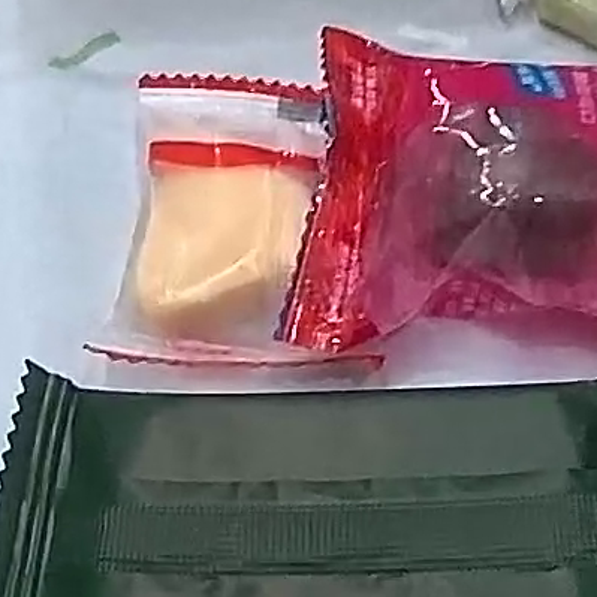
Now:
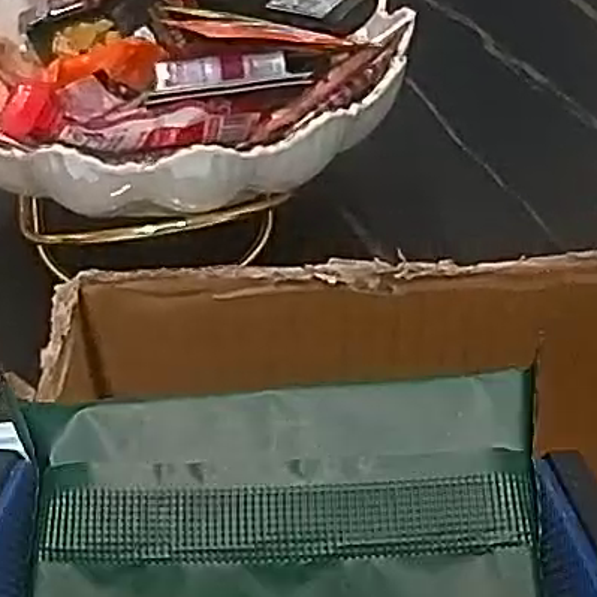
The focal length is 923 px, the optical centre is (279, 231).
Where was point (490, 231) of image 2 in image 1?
out of view
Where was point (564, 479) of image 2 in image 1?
on the gripper
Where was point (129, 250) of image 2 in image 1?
out of view
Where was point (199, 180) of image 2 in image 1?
out of view
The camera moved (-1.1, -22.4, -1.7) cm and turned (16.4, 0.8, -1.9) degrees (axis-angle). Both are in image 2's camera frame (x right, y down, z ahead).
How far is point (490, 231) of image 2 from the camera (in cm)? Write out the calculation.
Same point in image 1: out of view, so can't triangulate
Depth by eye ≈ 53.4 cm
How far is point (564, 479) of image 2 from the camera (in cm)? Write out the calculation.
Same point in image 1: it moves with the camera, so can't triangulate
Depth by eye ≈ 10.5 cm
